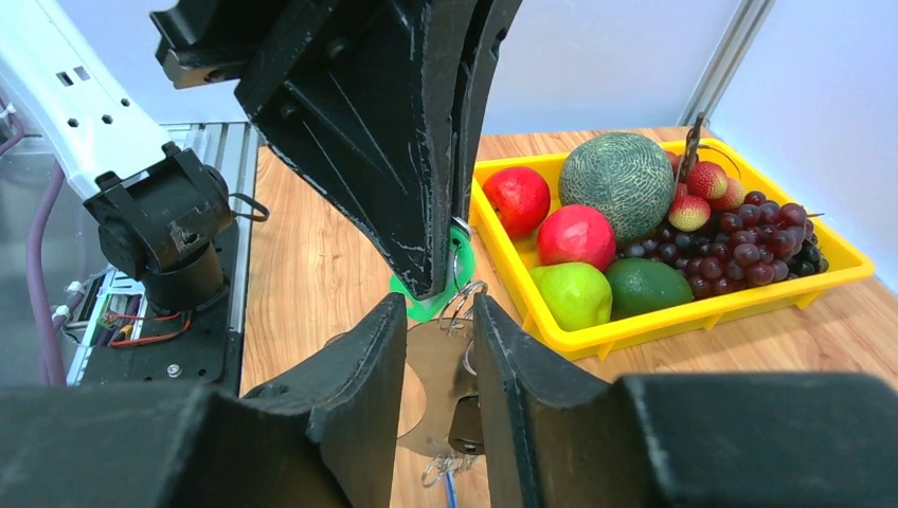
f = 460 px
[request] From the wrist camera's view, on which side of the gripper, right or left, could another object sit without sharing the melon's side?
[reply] left
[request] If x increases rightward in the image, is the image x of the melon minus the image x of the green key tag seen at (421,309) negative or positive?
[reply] positive
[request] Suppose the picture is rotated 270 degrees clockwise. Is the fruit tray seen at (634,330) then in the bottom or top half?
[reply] top
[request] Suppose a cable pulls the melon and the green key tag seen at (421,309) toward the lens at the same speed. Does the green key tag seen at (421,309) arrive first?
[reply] yes
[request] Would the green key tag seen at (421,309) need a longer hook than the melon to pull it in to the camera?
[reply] no
